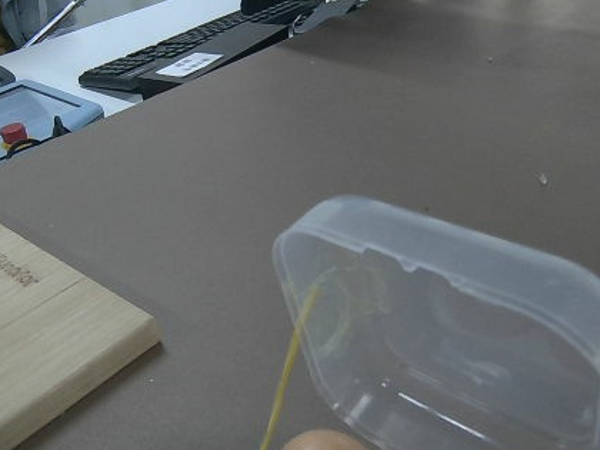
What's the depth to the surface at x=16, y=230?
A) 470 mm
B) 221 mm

A

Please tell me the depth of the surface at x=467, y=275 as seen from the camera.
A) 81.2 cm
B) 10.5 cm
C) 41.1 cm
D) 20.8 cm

D

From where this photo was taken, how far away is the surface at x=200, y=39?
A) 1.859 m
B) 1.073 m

B

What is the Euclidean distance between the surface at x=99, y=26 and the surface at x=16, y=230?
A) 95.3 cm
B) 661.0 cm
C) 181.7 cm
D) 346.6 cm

A

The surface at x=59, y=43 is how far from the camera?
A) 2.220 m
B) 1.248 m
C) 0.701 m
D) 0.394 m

B

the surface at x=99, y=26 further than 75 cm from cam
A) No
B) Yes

B

